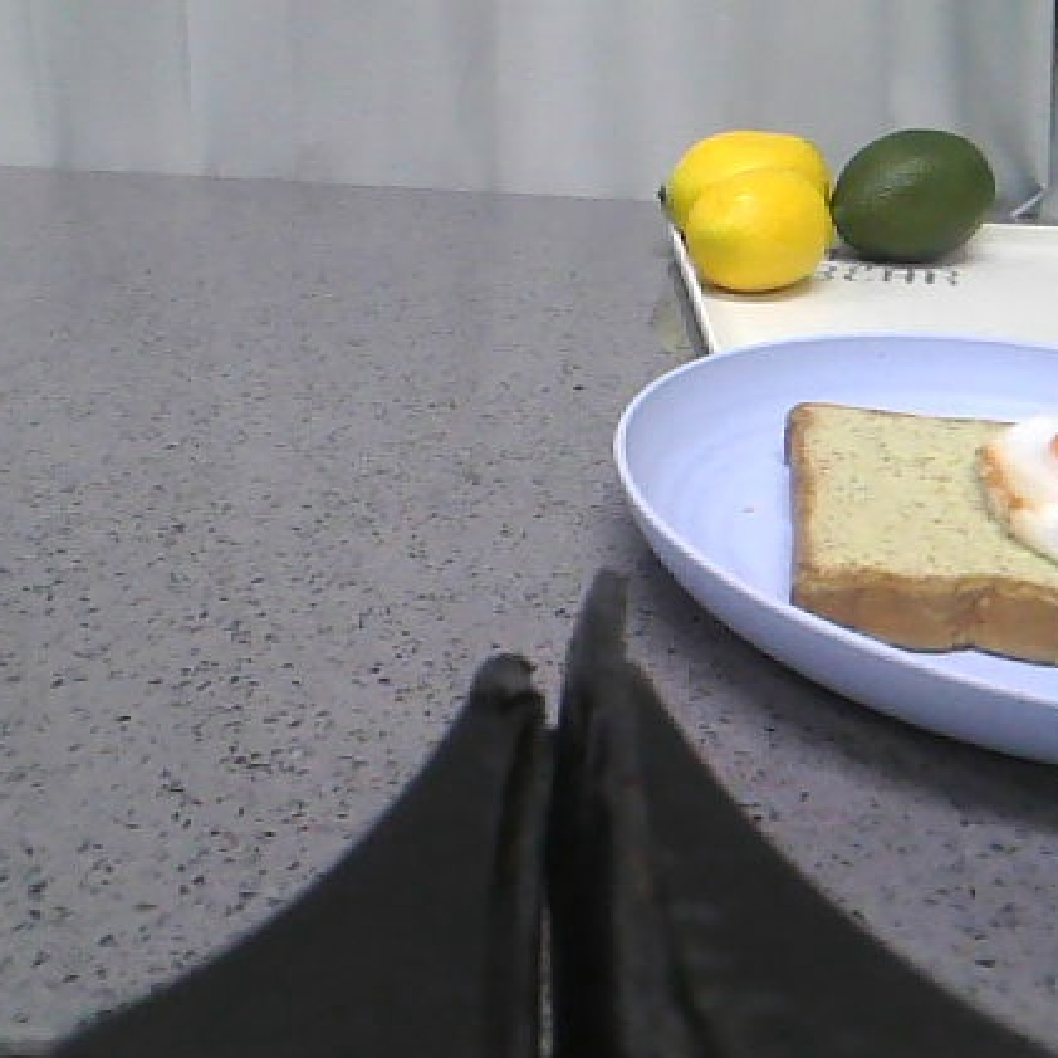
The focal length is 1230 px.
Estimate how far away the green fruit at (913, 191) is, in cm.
60.1
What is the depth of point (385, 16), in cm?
72.1
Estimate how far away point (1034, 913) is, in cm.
22.0
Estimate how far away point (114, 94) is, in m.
0.74
